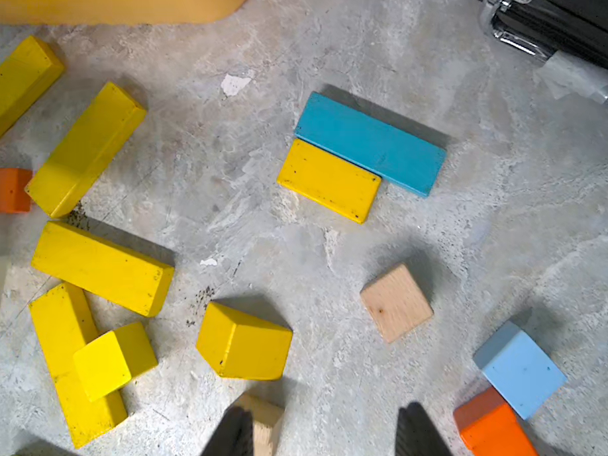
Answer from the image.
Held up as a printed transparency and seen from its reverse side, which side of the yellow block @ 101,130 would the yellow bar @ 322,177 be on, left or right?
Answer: left
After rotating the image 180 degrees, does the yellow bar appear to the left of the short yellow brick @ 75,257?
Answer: yes
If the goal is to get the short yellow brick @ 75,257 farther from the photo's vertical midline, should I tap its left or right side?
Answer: right
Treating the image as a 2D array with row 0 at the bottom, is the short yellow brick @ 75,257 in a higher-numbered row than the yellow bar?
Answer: no
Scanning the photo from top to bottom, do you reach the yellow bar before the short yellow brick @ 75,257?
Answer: yes
